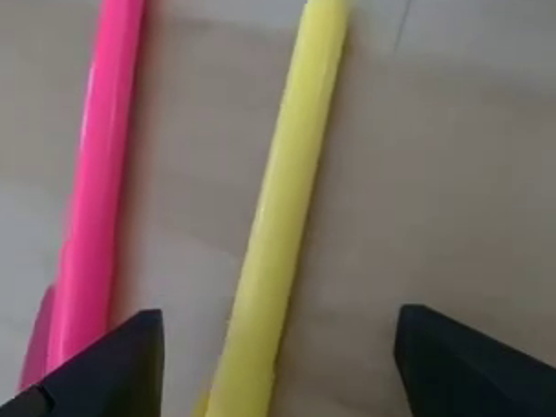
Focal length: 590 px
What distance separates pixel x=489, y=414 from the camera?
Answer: 7.8 cm
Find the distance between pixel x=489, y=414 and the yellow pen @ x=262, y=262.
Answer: 4.6 cm
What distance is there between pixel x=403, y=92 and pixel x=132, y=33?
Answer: 5.6 cm
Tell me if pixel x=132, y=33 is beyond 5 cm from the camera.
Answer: yes
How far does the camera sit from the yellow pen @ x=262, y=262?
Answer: 10.9 cm
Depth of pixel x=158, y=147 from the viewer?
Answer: 12.0 cm
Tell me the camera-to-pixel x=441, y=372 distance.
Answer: 9.0 cm
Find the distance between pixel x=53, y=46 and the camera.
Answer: 12.8 cm
